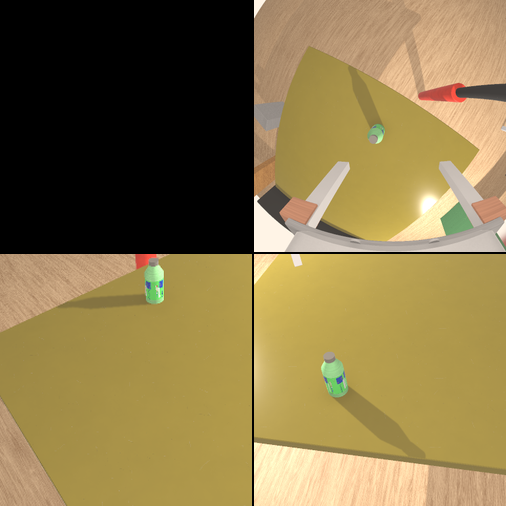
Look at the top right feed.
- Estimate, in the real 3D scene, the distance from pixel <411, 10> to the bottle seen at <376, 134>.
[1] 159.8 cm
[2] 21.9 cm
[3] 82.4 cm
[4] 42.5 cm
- 1
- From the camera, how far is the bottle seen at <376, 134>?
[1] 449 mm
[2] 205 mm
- 1
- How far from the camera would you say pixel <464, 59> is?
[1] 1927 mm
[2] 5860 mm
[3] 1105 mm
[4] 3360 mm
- 3
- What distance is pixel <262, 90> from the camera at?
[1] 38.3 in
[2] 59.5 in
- 2
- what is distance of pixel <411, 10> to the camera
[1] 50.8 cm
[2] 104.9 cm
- 2
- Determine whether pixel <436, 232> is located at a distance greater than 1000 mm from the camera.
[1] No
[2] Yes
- 2
